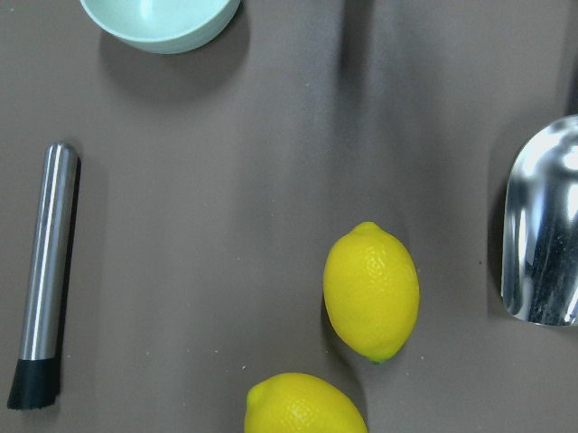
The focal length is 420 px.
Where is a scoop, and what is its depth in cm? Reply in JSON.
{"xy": [540, 216], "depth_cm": 30.3}
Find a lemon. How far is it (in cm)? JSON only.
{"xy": [370, 277], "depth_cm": 26.3}
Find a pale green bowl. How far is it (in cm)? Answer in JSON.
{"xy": [155, 26], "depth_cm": 36.4}
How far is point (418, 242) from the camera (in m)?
0.324
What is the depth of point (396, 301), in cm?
26.1
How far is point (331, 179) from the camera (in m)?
0.337
